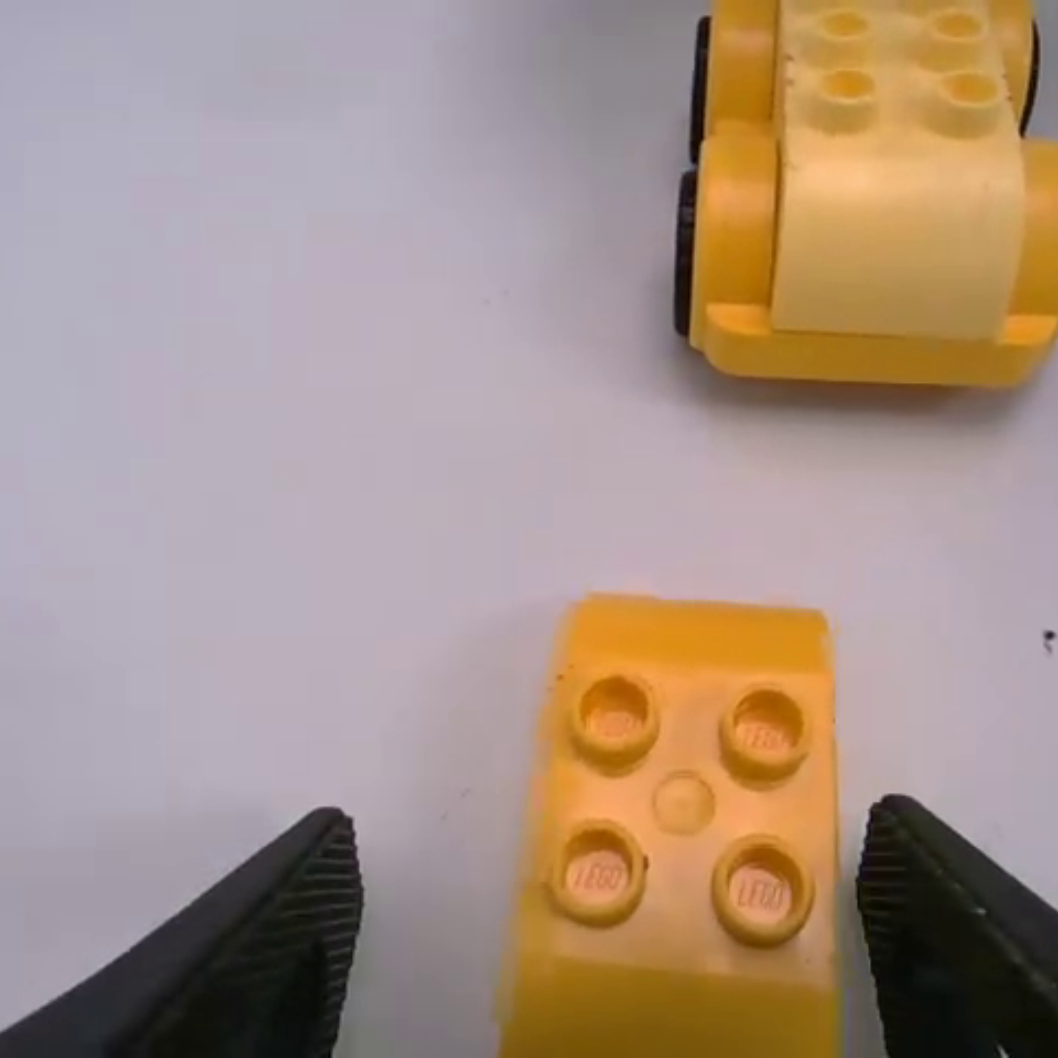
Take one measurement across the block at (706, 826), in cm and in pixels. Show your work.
True size ≈ 3.1 cm
Edges: (527, 826), (836, 826)
Apparent size = 836 − 527 = 309 px
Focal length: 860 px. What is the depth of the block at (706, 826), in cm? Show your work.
Distance = focal length × true size / apparent size = 860 × 3.1 / 309 = 8.6 cm
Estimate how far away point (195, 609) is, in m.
0.13
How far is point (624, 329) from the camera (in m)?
0.16
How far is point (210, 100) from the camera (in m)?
0.20
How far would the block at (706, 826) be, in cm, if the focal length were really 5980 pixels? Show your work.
Distance = focal length × true size / apparent size = 5980 × 3.1 / 309 = 60.0 cm
